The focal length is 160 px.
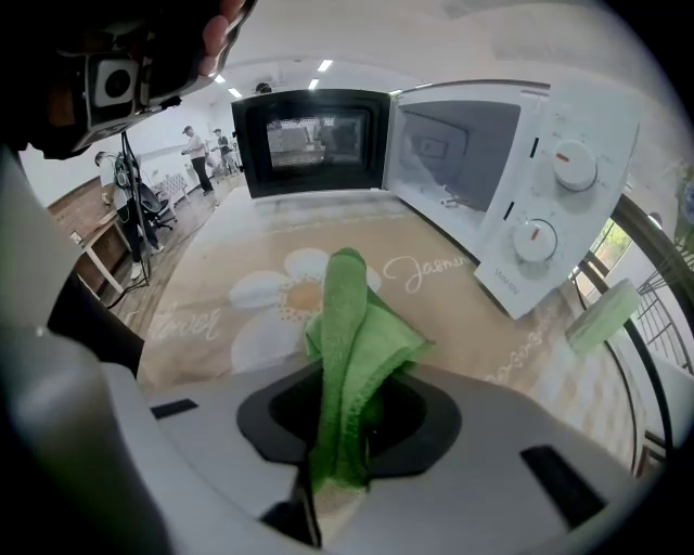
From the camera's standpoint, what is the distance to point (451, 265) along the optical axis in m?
0.225

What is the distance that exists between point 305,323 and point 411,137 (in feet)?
1.633

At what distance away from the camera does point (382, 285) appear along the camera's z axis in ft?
0.637

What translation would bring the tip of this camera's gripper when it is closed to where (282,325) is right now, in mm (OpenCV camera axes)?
(-60, -2, 46)

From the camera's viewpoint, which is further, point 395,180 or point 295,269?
point 395,180

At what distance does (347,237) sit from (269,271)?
5.22 inches

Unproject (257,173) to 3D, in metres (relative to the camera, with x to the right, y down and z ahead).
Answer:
(-0.228, -0.250, 0.335)

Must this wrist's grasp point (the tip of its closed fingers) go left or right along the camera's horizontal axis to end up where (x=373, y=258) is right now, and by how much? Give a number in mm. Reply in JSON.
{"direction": "right", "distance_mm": 41}

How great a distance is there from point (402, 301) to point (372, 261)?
0.074 m

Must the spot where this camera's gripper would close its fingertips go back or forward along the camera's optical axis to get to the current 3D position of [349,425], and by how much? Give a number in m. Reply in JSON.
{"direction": "back", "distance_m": 0.038}

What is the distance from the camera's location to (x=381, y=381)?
2.93 inches

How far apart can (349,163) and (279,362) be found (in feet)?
1.426

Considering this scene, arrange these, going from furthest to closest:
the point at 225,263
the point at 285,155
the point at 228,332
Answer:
the point at 285,155, the point at 225,263, the point at 228,332

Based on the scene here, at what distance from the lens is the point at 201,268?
8.17 inches

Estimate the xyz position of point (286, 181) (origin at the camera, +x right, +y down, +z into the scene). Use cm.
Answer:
(-15.9, -23.6, 36.5)

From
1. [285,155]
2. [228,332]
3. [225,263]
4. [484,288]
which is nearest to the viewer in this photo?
[228,332]

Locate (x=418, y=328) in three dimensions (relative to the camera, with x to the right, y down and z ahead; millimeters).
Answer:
(69, 55, 154)

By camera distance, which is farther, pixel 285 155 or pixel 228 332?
pixel 285 155

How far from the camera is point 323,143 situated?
1.068 ft

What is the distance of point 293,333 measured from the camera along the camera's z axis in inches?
5.80

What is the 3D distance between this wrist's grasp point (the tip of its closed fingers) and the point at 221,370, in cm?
11.5

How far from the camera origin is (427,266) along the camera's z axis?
22.2 cm

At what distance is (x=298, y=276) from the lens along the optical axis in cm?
20.1

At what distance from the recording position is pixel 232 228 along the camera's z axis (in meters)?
0.291

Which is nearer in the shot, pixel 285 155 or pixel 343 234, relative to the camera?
pixel 343 234

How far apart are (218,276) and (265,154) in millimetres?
314
